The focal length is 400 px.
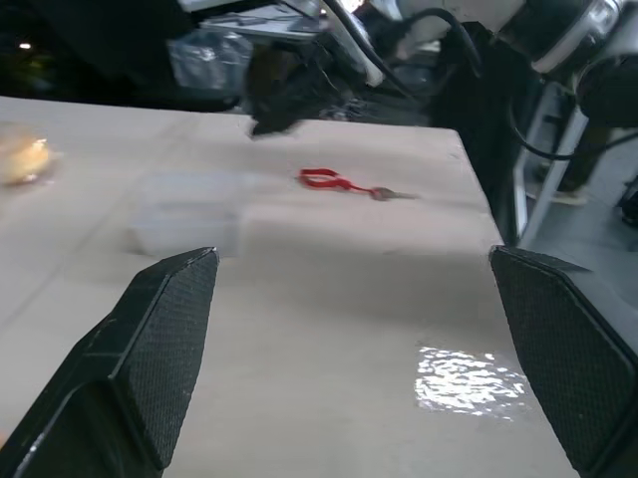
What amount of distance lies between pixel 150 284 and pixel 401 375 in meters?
0.224

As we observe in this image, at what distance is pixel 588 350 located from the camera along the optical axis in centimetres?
6.4

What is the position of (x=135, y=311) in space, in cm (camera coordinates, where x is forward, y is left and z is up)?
(6.6, 3.2, -1.2)

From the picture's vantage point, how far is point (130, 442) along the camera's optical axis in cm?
6.1

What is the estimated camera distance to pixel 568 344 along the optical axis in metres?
0.069

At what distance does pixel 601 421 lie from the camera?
61mm

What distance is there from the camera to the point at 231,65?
1.087 meters

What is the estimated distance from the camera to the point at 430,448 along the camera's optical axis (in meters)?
0.224

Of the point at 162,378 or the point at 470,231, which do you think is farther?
the point at 470,231

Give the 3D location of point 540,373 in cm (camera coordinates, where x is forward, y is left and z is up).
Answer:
(7.7, -4.5, -2.7)

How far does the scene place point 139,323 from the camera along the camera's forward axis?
2.51 inches

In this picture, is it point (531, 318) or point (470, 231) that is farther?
point (470, 231)

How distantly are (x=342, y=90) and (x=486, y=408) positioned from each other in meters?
0.252

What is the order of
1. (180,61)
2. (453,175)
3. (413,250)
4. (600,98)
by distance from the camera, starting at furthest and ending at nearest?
(180,61) → (453,175) → (413,250) → (600,98)

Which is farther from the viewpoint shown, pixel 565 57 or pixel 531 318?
pixel 565 57

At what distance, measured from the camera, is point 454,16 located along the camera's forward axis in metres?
0.282

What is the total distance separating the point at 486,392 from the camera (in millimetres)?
252

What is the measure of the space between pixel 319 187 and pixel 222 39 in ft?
2.819

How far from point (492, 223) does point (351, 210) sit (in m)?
0.149

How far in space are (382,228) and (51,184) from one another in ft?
1.281

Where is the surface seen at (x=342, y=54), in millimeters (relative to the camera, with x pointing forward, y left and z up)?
(291, -17, 140)

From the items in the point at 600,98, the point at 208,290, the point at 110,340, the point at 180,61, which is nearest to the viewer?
the point at 110,340

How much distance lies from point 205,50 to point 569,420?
119.5 cm
